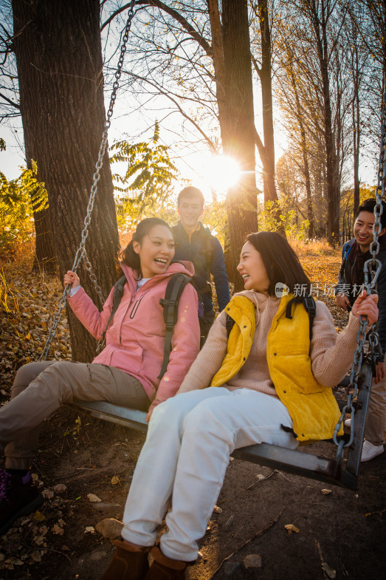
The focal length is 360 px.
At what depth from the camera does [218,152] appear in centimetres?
995

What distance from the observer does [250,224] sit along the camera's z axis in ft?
20.7

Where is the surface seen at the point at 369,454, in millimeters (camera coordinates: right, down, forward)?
(1479, 1379, 2996)

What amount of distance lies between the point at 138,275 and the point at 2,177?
391 cm

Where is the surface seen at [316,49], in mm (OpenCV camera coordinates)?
(5164, -10053, 14958)

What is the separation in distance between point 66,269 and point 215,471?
2445 mm

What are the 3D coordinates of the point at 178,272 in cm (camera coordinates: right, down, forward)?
(-11, -14, 272)

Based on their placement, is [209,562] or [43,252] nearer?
[209,562]

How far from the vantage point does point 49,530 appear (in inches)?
84.5

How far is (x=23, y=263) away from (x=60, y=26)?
476 cm

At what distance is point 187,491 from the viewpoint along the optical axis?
155cm

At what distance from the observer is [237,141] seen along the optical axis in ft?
20.5

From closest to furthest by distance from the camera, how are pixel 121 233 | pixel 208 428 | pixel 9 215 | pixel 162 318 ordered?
1. pixel 208 428
2. pixel 162 318
3. pixel 9 215
4. pixel 121 233

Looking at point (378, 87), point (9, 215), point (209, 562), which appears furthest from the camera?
point (378, 87)

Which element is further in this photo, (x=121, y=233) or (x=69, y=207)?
(x=121, y=233)

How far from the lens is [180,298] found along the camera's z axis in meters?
2.57

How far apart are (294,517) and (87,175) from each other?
3194mm

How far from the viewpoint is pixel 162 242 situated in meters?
2.82

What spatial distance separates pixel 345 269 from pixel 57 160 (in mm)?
2979

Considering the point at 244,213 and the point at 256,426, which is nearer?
the point at 256,426

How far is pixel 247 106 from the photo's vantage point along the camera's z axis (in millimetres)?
6148

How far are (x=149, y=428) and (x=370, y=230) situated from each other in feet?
8.61

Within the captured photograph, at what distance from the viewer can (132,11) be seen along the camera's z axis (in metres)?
2.73
